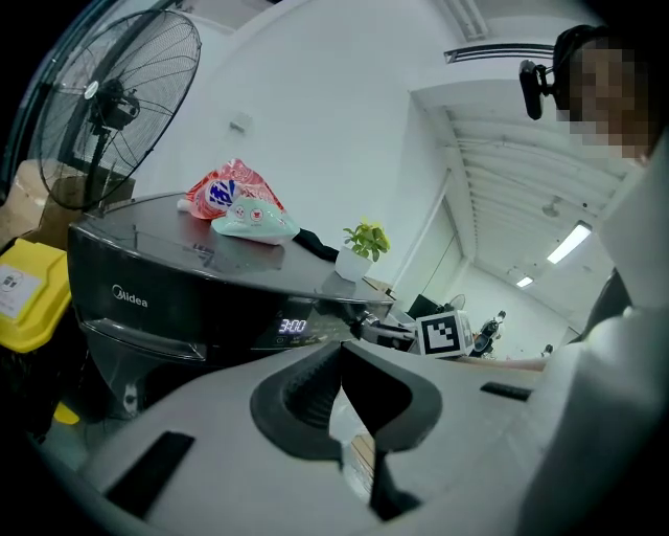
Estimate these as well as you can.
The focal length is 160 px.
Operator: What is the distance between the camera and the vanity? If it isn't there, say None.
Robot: None
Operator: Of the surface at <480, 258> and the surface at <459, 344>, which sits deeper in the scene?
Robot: The surface at <480, 258>
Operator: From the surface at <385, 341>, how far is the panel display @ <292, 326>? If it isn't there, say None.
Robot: About 162 millimeters
